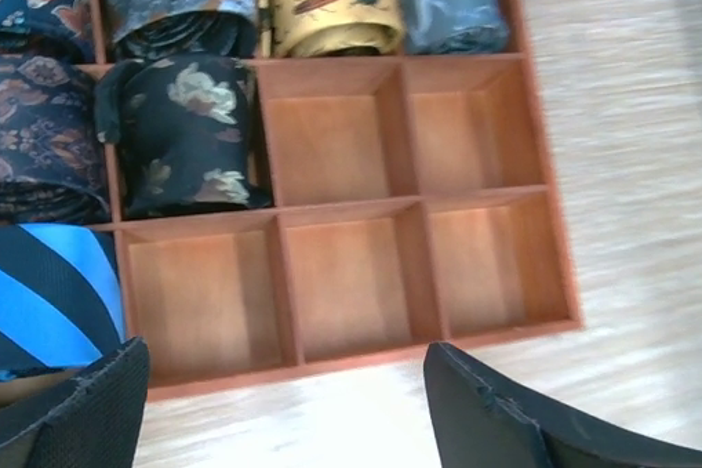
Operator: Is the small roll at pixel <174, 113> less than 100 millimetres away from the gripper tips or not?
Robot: nope
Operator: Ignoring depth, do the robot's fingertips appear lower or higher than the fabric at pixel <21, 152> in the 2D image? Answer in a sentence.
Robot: The robot's fingertips are lower in the 2D image.
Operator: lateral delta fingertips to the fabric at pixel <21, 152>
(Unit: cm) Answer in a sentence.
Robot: The side offset from the fingertips to the fabric at pixel <21, 152> works out to 12 centimetres left.
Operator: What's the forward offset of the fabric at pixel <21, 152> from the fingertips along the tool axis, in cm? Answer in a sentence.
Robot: The along-axis distance from the fingertips to the fabric at pixel <21, 152> works out to 12 centimetres.
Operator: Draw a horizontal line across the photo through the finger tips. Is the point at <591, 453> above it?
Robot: Nope.
